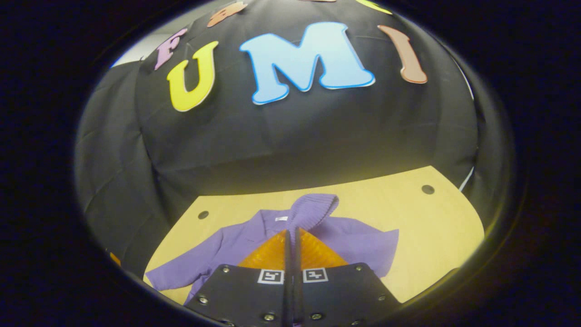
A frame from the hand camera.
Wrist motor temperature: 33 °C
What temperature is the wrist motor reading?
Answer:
33 °C
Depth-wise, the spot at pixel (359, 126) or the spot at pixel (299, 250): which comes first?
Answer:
The spot at pixel (299, 250)
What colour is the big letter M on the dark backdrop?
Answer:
The letter M is blue.
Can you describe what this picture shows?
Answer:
A fisheye view shows a gripper over a light wooden table with a purple garment lying on it, in front of a dark cloth backdrop decorated with colourful letters.
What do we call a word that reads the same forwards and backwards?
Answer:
A word like that is called a palindrome.
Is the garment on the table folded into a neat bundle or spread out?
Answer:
It is spread out on the table.
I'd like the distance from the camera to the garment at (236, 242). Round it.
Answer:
Roughly 33 centimetres
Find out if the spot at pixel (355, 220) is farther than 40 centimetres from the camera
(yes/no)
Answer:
No
